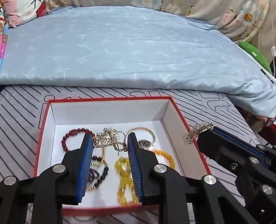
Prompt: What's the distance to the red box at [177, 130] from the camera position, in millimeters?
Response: about 302 mm

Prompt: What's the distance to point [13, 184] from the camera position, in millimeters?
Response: about 57 mm

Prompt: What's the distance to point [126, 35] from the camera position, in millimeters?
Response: about 617 mm

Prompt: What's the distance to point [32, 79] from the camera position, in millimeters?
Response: about 340 mm

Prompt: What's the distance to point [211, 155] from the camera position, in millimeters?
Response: about 112 mm

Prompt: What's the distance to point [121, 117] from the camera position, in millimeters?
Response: about 323 mm

